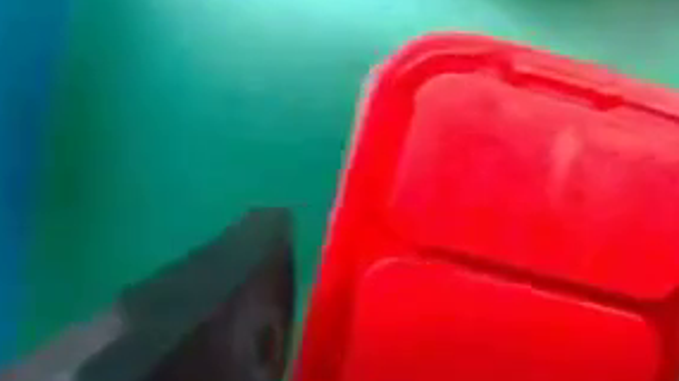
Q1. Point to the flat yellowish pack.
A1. no flat yellowish pack in this image

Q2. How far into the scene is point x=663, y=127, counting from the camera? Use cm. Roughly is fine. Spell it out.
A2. eight centimetres

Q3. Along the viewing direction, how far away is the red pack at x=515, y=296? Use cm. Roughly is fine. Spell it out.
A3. nine centimetres

